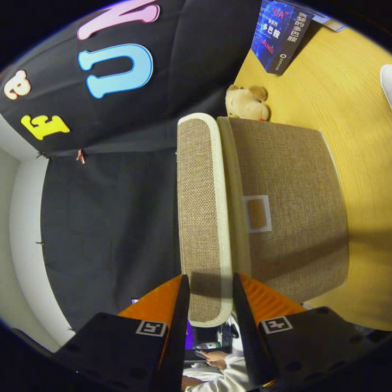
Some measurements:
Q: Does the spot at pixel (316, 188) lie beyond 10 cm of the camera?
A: yes
